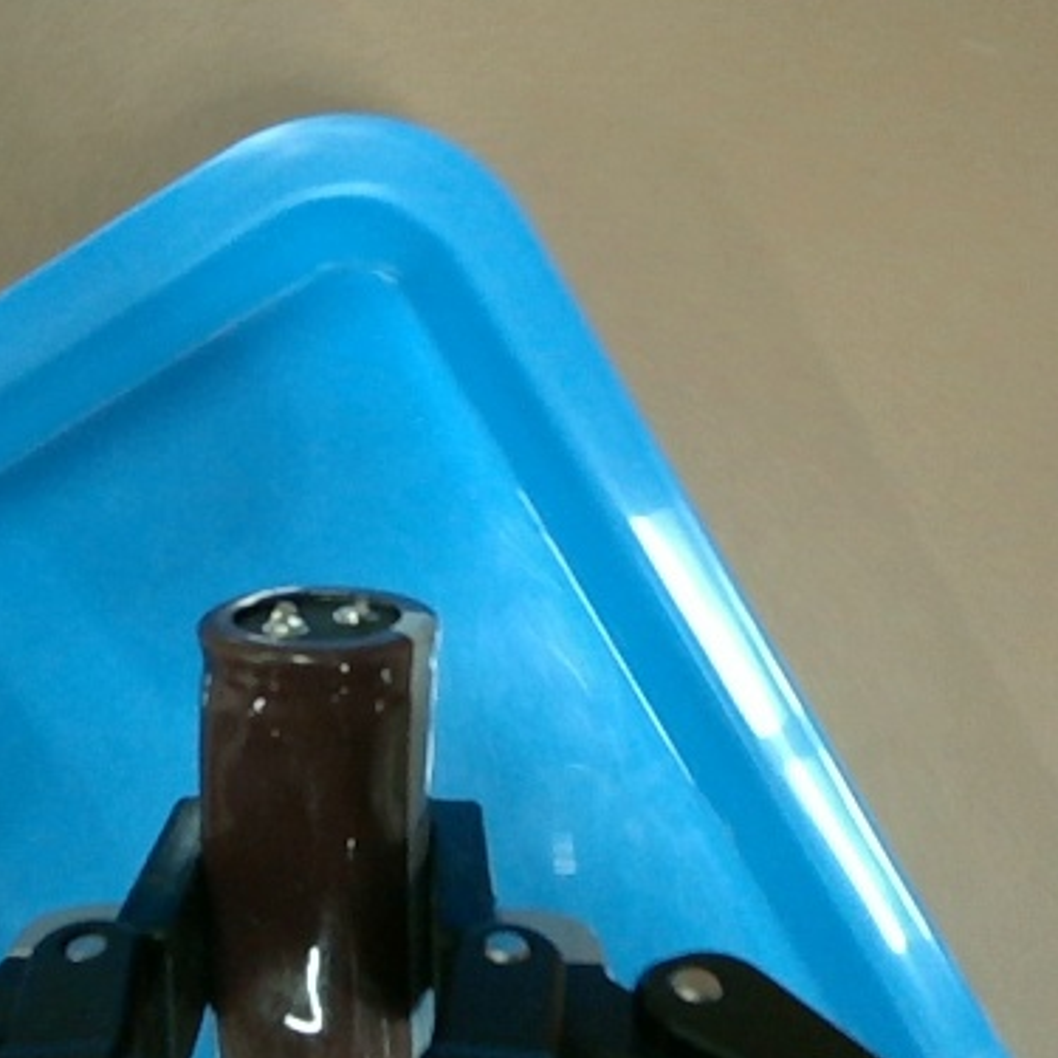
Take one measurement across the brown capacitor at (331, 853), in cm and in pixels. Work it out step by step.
True span: about 2.6 cm
Edge pixels: (204, 853), (424, 853)
Apparent span = 424 - 204 = 220 px
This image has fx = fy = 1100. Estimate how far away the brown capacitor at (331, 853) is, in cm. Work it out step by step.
Depth = focal length * true span / apparent span = 1100 * 2.6 / 220 = 13.0 cm
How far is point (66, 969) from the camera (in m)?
0.113
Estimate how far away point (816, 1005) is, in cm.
23.7
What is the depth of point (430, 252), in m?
0.194
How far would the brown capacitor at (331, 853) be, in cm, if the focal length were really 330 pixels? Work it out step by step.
Depth = focal length * true span / apparent span = 330 * 2.6 / 220 = 3.9 cm
